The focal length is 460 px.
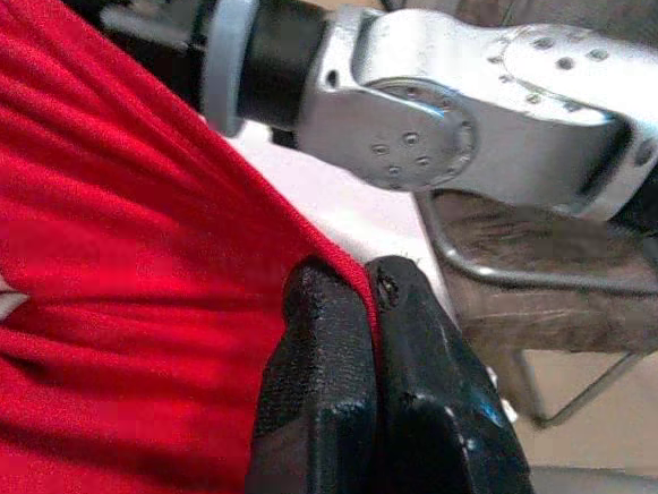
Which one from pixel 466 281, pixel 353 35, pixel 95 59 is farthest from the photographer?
pixel 466 281

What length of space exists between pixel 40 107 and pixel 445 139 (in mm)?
119

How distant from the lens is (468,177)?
0.17 m

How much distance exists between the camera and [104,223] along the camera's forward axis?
12.3cm

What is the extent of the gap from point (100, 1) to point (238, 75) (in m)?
0.04

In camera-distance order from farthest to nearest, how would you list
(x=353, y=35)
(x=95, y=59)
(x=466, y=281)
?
(x=466, y=281), (x=353, y=35), (x=95, y=59)

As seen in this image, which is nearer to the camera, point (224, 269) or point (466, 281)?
point (224, 269)

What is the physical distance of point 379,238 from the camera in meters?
0.29

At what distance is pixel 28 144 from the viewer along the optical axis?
0.12m

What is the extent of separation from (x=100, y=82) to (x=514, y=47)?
12.7 cm

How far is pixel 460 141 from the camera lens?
0.16 m

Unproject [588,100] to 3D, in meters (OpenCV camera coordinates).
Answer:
(0.081, -0.046, 0.143)

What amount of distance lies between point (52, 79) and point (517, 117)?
132 mm

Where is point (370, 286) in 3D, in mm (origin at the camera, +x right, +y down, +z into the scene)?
(7, 7, 79)

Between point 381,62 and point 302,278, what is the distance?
0.10m

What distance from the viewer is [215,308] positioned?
12.3 cm

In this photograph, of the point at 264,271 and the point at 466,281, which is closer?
the point at 264,271

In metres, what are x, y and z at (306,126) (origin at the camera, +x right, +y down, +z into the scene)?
(-0.008, -0.041, 0.158)

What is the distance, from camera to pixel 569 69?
0.489ft

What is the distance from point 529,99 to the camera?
0.479 ft

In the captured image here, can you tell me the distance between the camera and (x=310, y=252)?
0.09 m

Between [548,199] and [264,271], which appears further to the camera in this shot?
[548,199]
